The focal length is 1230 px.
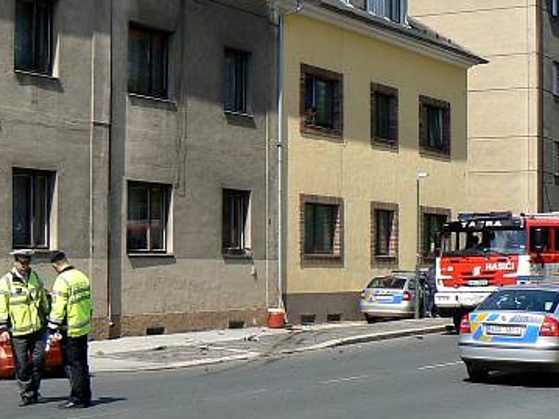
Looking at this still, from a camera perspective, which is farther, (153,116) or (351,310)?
(351,310)

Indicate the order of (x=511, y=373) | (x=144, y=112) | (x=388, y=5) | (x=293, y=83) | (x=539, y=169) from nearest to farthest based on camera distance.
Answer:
(x=511, y=373) < (x=144, y=112) < (x=293, y=83) < (x=388, y=5) < (x=539, y=169)

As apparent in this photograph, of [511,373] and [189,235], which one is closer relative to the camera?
[511,373]

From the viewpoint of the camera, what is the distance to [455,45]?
4116 centimetres

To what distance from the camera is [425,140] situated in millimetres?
39431

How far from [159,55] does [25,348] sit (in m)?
14.0

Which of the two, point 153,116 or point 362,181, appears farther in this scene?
point 362,181

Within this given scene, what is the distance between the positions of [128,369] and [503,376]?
6.24m

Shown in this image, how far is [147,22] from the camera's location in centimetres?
2750

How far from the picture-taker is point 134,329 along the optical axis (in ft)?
87.7

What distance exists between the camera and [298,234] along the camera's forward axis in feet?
107

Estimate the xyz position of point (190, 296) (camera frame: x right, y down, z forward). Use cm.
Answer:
(-205, 202, 2847)

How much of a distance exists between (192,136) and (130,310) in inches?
182

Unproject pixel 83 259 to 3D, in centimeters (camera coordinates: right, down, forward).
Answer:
(-404, 103, 2540)

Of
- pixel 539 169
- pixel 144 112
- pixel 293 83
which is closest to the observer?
pixel 144 112

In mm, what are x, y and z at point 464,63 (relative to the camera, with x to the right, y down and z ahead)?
(6261, -4941, 41545)

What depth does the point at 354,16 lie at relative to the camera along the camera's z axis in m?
34.6

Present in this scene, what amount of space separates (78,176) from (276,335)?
621 centimetres

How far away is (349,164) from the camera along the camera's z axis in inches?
1379

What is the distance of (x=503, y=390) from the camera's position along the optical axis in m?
17.1

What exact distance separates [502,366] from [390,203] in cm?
1940

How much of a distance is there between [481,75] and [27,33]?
26.6 metres

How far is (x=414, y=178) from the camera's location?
38.3 metres
